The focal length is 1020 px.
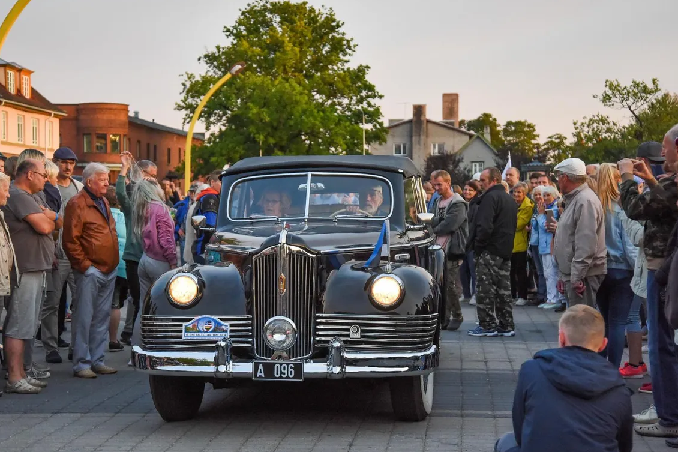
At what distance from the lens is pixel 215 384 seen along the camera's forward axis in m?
8.12

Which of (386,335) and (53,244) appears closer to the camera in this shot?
(386,335)

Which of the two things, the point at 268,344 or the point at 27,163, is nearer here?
the point at 268,344

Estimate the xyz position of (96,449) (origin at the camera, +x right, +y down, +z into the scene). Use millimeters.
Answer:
(-1656, 1524, 6949)

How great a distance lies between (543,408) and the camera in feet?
13.4

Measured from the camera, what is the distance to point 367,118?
57.9m

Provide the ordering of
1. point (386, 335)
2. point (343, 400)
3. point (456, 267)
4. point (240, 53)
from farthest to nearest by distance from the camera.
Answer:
point (240, 53) → point (456, 267) → point (343, 400) → point (386, 335)

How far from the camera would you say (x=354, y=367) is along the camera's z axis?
7.26m

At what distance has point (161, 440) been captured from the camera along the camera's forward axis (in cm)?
725

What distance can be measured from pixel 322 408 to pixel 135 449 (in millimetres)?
1962

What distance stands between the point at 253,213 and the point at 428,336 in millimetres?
2449

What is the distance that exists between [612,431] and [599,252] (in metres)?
4.87

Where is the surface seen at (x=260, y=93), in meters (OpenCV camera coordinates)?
(-4.04, -6.83, 52.69)

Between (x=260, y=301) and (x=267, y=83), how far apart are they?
46.4 m

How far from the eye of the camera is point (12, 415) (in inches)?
323

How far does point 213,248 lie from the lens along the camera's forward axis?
8518mm

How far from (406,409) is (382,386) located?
1730 mm

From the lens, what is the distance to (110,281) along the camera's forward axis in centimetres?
1022

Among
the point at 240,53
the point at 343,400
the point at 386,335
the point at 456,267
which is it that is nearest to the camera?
the point at 386,335

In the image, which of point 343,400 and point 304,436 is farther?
point 343,400

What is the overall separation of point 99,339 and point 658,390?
5.52 m

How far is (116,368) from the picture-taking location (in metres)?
10.6

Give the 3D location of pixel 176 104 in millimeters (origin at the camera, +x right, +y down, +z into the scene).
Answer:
(-8979, -6682, 56220)
